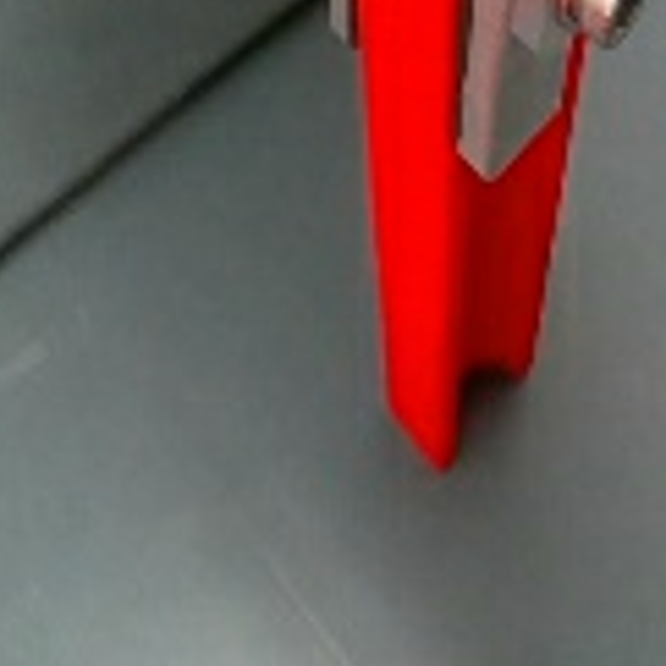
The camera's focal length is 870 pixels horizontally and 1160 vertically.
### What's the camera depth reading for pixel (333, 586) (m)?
0.228

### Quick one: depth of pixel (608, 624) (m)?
0.217

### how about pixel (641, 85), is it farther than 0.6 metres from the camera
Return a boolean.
false

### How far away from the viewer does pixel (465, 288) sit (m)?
0.185

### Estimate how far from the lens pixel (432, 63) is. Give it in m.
0.134

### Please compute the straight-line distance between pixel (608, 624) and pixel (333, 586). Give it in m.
0.070

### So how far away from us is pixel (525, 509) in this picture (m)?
0.231

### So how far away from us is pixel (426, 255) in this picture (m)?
0.173

